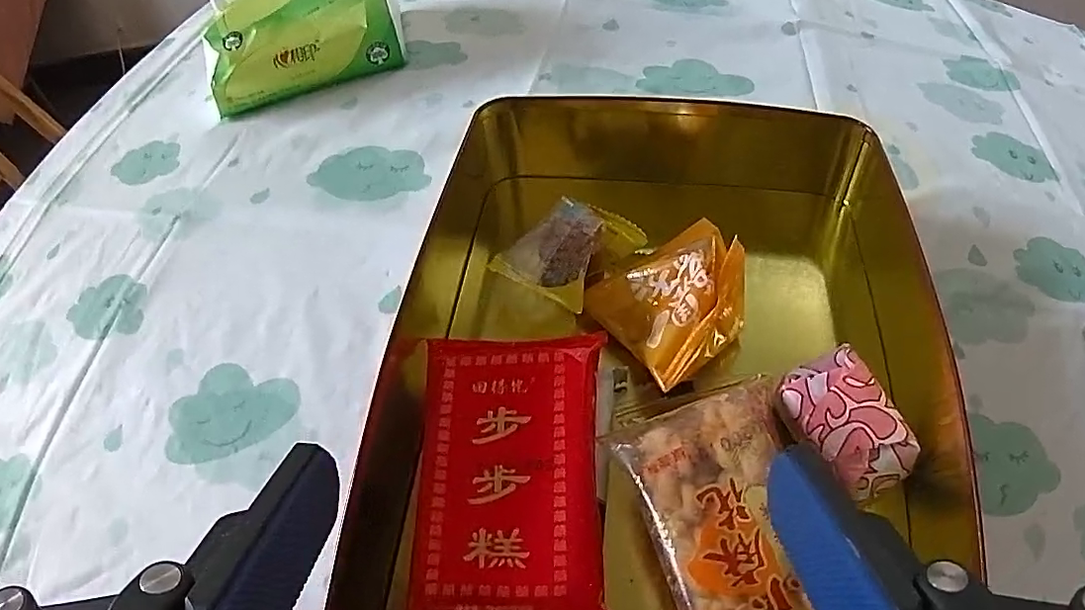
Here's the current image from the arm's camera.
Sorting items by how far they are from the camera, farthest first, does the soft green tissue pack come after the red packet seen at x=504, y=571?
no
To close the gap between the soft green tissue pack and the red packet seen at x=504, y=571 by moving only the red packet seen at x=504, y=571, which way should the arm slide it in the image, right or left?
left
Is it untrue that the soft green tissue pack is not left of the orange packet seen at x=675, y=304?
yes
